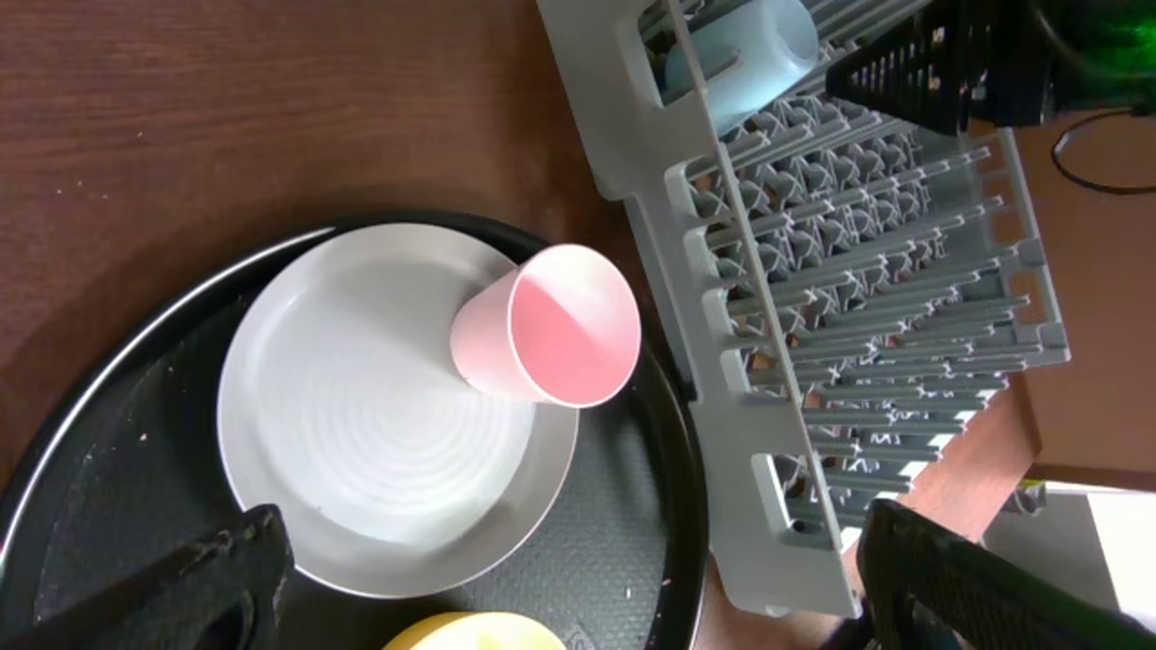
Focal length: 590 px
- Express the location of the pink cup relative to the camera as a 3D vector in m, with the axes being x right, y down, z forward.
= (-0.015, 0.001, 0.323)
